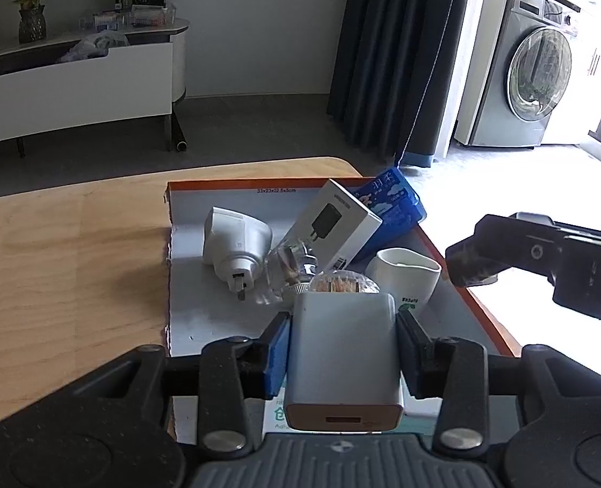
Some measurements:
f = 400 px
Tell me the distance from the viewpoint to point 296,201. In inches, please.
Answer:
16.1 in
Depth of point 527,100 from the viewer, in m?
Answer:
1.624 m
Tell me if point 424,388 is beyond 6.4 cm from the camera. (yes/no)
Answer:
Yes
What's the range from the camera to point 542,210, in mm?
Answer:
1338 mm
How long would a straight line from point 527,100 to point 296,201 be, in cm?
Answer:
175.9 cm
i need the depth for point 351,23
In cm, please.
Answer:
145.2 cm
